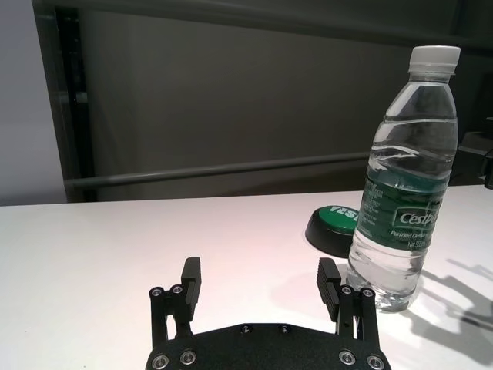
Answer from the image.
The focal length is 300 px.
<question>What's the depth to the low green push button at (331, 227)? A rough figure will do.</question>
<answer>36 centimetres</answer>
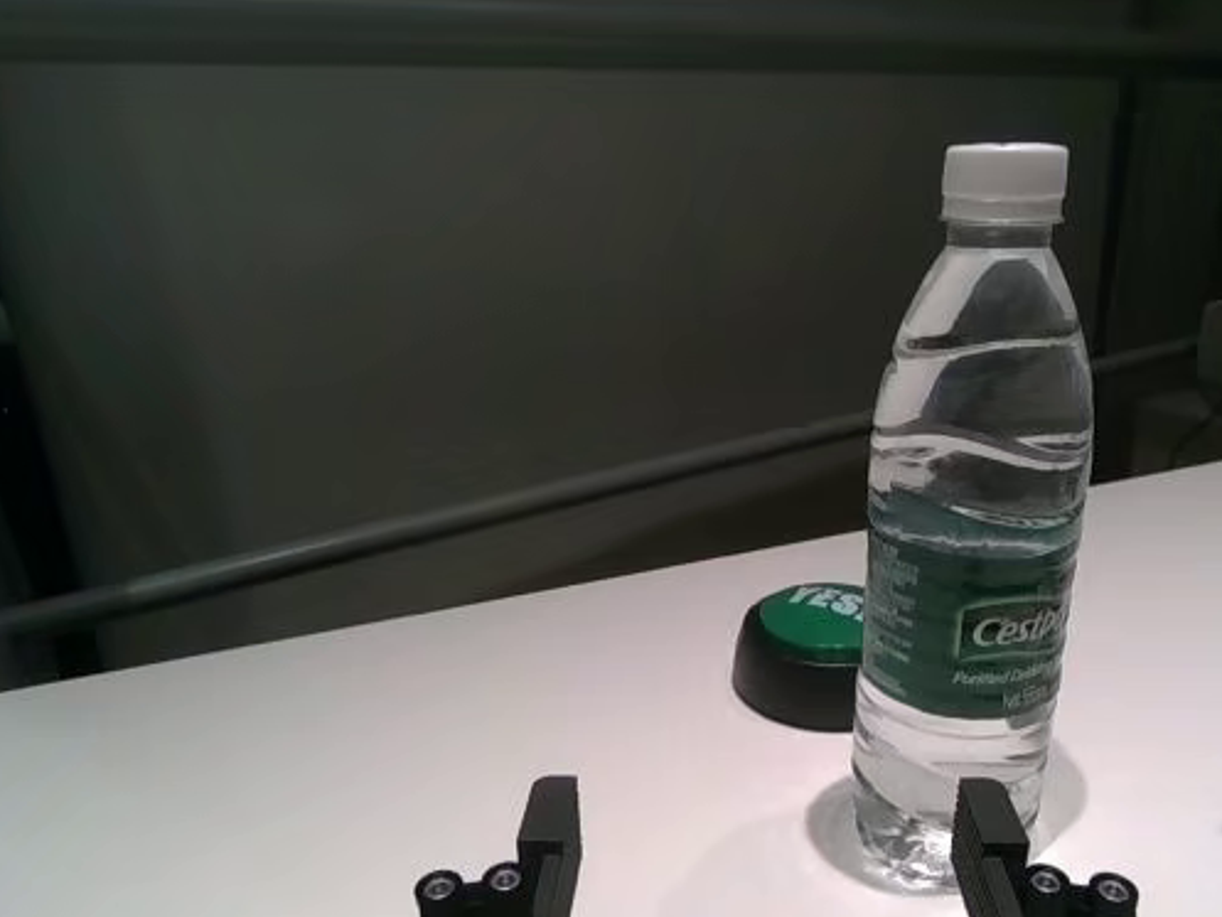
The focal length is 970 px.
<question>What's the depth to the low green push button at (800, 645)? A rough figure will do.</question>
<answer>41 centimetres</answer>
